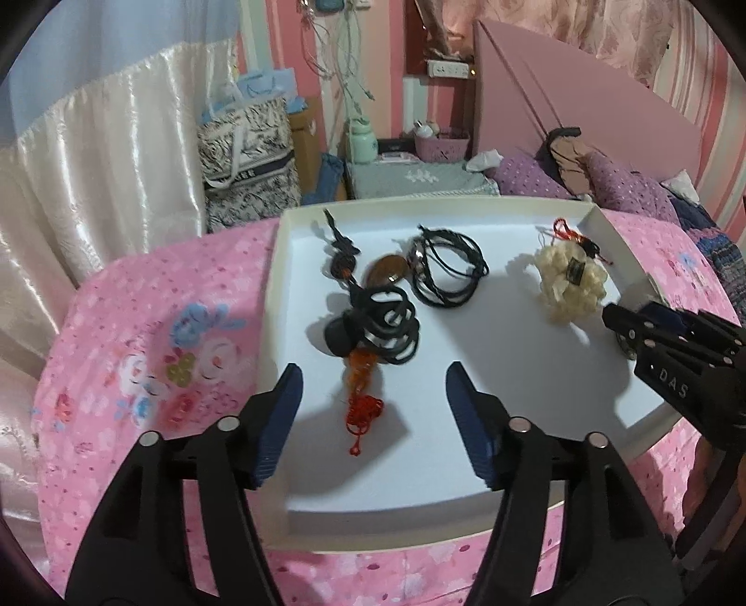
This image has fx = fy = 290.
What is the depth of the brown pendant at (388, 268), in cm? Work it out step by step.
True size ≈ 3.3 cm
Opposite edges: (365, 275), (408, 264)
Apparent size = sqrt((408 - 365)^2 + (275 - 264)^2) = 44 px
Depth = focal length * true size / apparent size = 290 * 3.3 / 44 = 21.8 cm
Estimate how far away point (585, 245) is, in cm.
21.3
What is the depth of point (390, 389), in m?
0.168
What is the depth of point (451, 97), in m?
0.835
